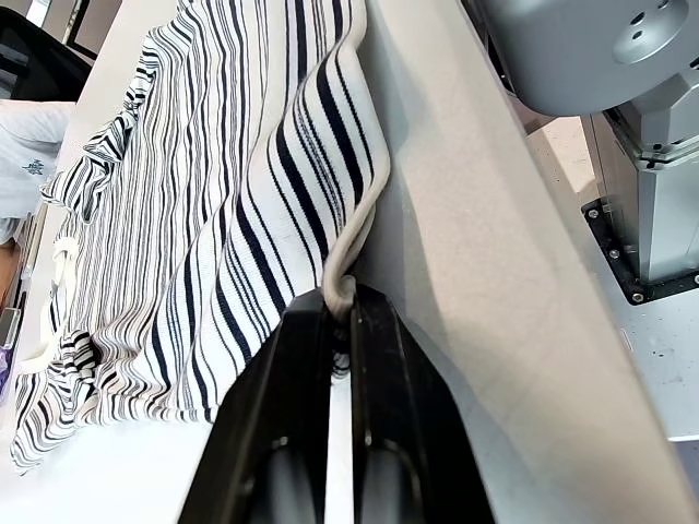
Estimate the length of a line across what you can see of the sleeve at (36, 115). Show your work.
Physical size ≈ 10.3 cm
Edge pixels: (36, 141), (37, 101)
Size in the image = √((37 - 36)² + (141 - 101)²) = 40 px
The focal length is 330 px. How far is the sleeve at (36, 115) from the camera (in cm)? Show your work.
Distance = focal length × physical size / size in the image = 330 × 10.3 / 40 = 85.0 cm
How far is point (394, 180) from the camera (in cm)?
10.1
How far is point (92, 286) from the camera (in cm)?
30.9
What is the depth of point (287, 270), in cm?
10.8
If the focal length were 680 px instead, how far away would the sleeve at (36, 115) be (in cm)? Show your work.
Distance = focal length × physical size / size in the image = 680 × 10.3 / 40 = 175.1 cm
